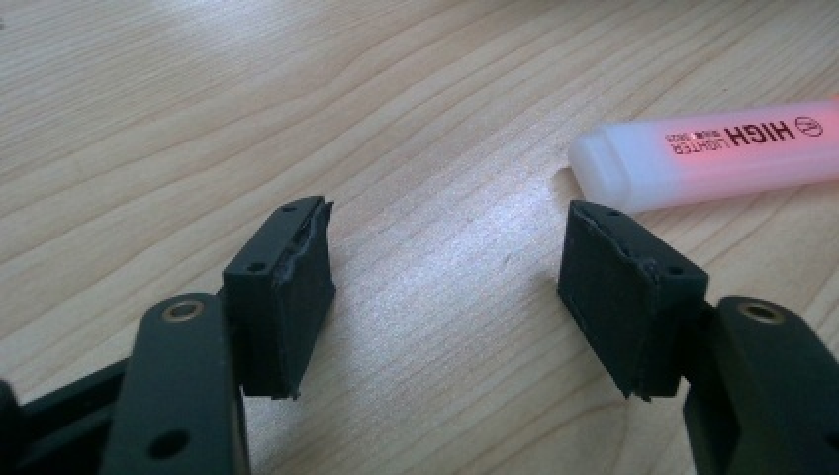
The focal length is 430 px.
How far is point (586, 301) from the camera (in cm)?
8.7
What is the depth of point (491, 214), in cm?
11.8
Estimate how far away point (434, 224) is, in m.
0.116
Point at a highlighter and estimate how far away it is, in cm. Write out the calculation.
Position in the image: (667, 163)
Edge pixels: (702, 115), (711, 198)
Size in the image = √((711 − 702)² + (198 − 115)²) = 83 px
True size ≈ 2.3 cm
Depth = focal length × true size ÷ size in the image = 430 × 2.3 ÷ 83 = 11.9 cm
